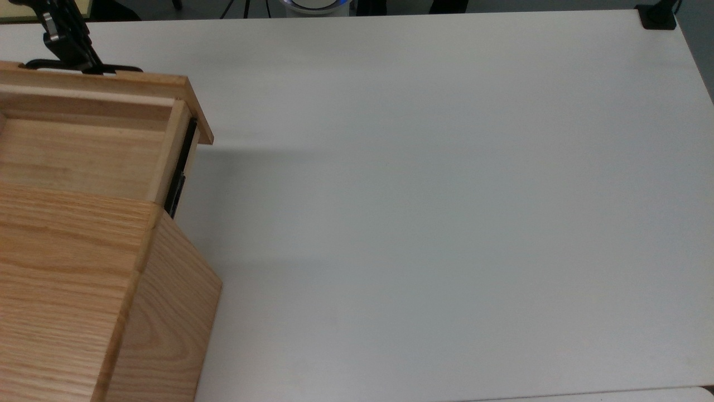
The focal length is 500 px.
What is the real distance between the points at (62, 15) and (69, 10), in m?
0.01
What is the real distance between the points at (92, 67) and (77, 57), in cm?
3.2
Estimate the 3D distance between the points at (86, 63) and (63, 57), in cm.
4.2
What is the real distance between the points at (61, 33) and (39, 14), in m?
0.03
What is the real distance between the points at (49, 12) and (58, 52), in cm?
4.5
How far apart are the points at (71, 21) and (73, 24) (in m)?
0.004
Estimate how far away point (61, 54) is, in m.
0.61
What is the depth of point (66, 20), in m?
0.61
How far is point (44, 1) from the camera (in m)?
0.58
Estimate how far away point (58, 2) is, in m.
0.61
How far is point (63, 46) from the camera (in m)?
0.60
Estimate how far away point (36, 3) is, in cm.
58.0
